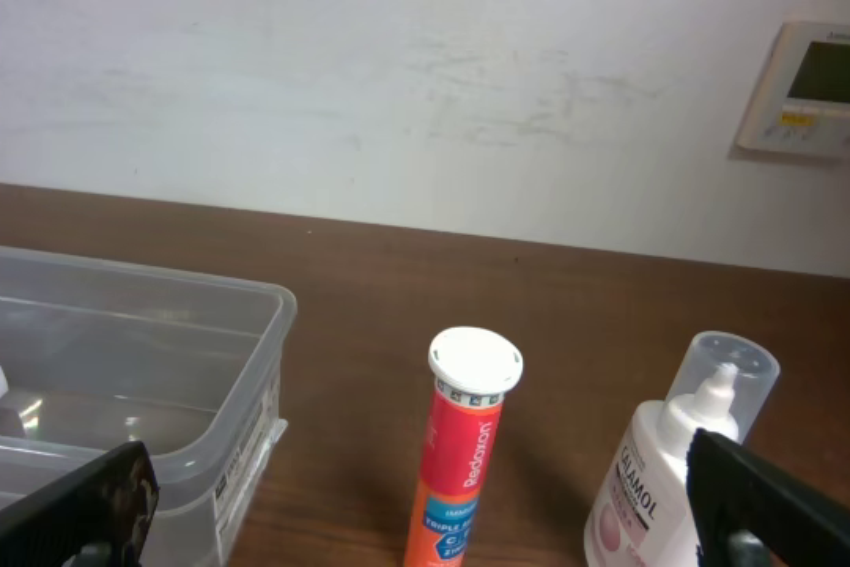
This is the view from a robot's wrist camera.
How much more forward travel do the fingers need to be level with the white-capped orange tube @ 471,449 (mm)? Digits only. 76
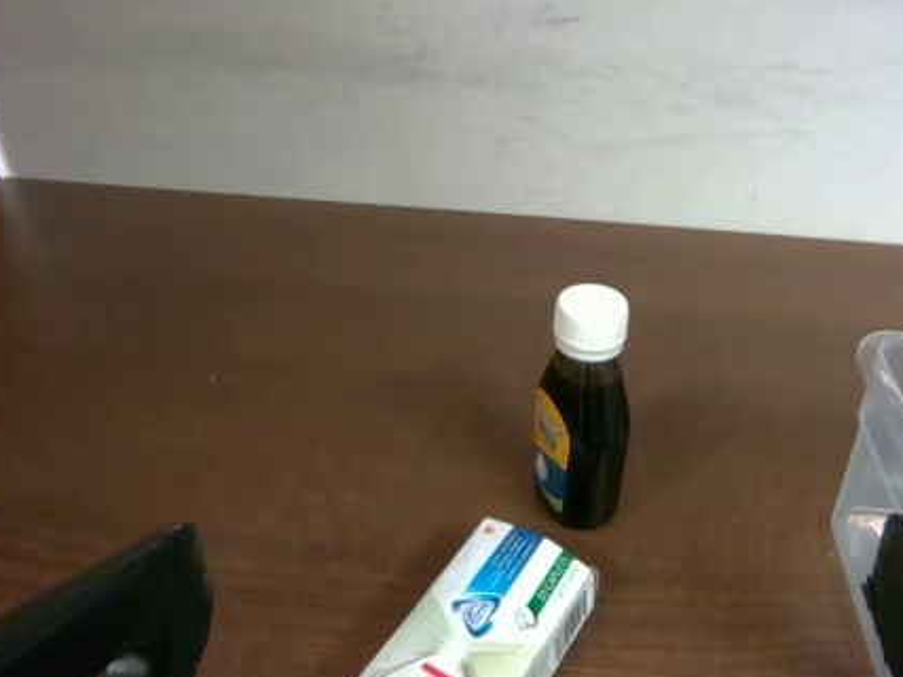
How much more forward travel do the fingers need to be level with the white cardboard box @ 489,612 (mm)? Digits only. 102
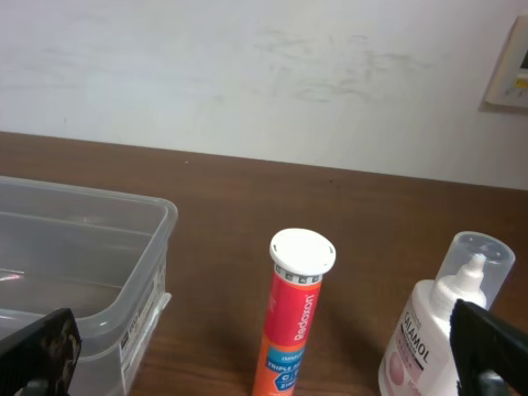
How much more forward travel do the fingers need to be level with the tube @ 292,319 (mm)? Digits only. 78
